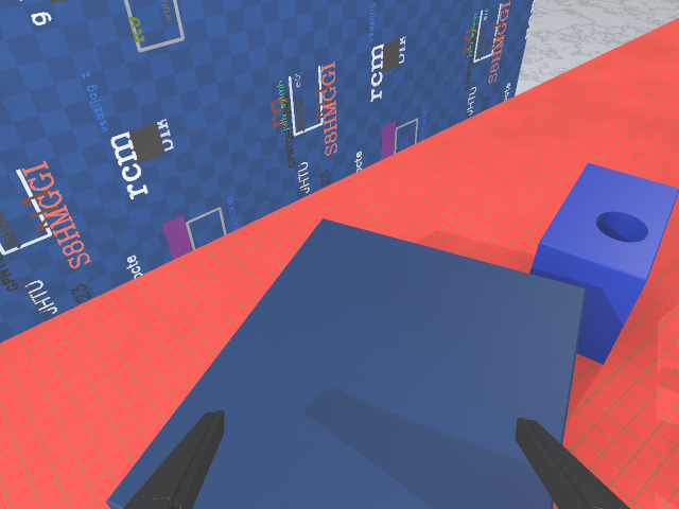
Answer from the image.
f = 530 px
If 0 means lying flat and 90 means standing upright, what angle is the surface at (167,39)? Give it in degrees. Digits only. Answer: 90
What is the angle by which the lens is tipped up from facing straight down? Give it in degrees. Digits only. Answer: 48
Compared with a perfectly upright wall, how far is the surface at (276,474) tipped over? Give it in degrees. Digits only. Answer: 90
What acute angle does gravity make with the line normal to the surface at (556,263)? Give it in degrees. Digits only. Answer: 90
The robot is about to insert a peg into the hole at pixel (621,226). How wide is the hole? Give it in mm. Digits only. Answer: 21
